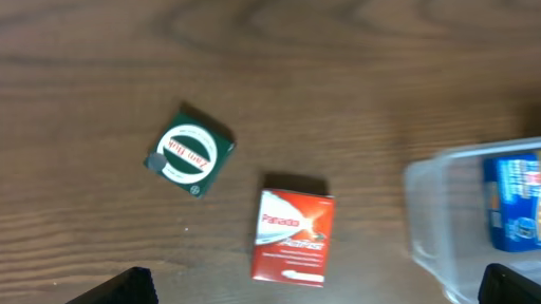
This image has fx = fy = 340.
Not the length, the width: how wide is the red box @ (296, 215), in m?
0.072 m.
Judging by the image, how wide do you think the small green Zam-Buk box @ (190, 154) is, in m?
0.066 m.
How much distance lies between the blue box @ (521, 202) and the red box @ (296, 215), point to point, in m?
0.240 m.
